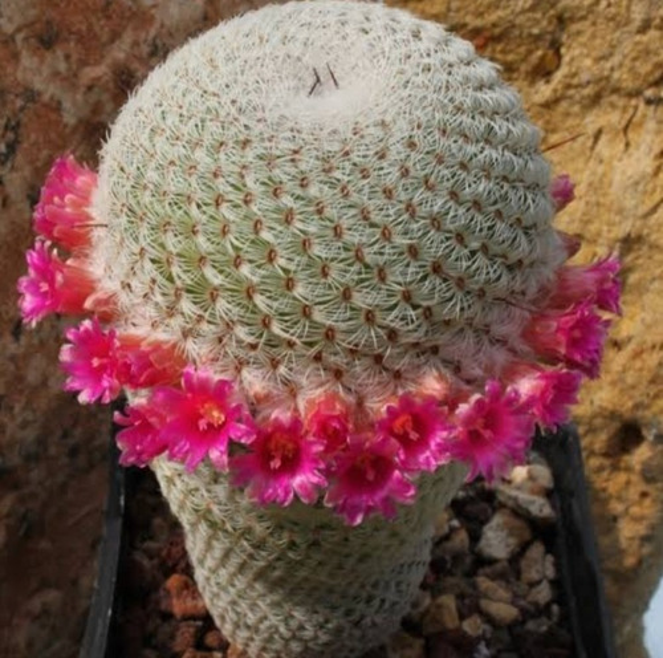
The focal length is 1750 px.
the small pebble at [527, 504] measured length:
1.3 cm.
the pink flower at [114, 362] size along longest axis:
1.8 cm.
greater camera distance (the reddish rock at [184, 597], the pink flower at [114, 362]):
The reddish rock.
